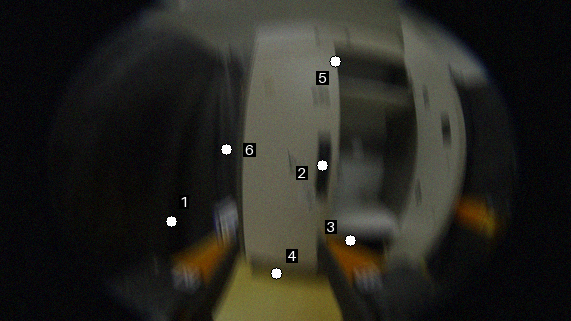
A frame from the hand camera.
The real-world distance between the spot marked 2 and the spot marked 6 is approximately 78.9 centimeters.
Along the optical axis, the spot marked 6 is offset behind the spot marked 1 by 37.9 centimeters.
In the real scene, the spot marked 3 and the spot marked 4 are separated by 36.3 centimeters, point to point.
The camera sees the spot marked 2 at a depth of 34.5 centimeters.
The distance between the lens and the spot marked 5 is 34.7 centimeters.
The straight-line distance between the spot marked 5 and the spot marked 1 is 101.0 centimeters.
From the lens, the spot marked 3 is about 50.6 centimeters away.
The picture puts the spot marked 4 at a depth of 52.7 centimeters.
